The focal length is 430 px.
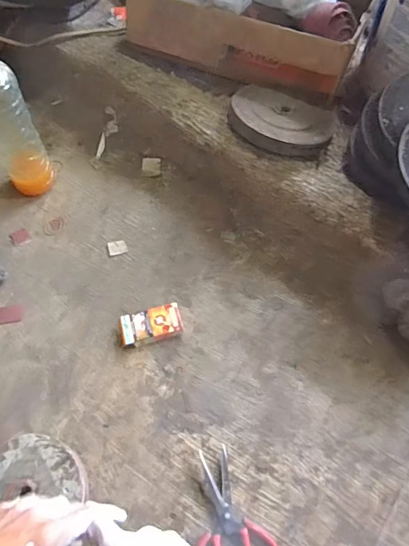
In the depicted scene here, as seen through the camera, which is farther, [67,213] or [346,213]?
[67,213]

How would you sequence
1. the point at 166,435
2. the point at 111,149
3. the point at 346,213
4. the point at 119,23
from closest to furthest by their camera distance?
1. the point at 166,435
2. the point at 346,213
3. the point at 111,149
4. the point at 119,23

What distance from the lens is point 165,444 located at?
672 mm

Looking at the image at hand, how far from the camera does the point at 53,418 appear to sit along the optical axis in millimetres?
686

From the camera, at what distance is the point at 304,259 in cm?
80.5

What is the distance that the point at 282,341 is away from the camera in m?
0.75

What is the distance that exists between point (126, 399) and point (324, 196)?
0.49 meters

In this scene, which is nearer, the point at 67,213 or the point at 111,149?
the point at 67,213

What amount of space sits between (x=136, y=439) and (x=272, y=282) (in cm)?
36.2

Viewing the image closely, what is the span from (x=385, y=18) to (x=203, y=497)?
2.973 feet

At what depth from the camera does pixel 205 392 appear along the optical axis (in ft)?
2.33

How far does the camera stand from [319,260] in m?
0.79

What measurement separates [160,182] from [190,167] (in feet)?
0.24

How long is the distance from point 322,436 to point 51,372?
1.471 ft

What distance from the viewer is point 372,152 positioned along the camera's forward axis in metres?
0.77

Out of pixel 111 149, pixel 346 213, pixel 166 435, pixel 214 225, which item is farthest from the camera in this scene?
pixel 111 149

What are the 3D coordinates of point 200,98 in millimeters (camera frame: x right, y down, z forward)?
(-10, -367, 901)

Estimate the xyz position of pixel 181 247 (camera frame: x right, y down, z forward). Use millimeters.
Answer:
(-47, -51, 843)

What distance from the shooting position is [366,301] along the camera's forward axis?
76.4 centimetres

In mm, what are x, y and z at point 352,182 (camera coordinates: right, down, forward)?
(276, -169, 818)

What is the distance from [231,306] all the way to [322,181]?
0.933ft

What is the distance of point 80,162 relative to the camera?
3.116ft

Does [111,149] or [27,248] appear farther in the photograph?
[111,149]
